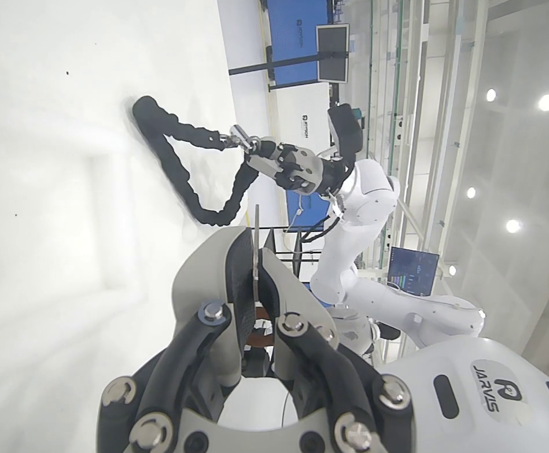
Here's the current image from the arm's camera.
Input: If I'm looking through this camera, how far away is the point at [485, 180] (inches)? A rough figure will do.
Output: About 179 in
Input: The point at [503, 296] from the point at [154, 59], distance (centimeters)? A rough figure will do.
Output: About 567 cm
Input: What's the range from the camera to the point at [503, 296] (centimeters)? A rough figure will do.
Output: About 441 cm
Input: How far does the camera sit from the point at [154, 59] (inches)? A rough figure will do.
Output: About 15 in
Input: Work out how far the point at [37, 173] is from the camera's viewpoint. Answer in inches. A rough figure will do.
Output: About 8 in
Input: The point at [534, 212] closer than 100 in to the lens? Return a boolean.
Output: False
